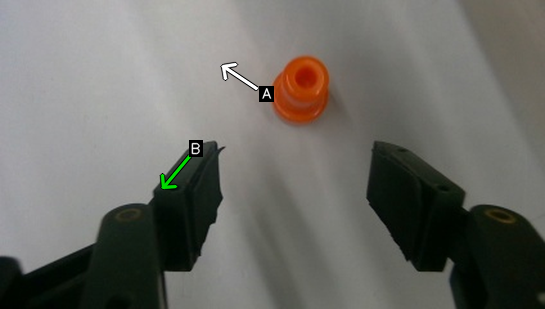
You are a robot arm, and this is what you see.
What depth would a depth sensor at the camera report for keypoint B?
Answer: From the viewpoint of this photo, keypoint B is 6.9 centimeters away.
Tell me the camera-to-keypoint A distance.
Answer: Keypoint A sits 14.2 centimeters from the camera.
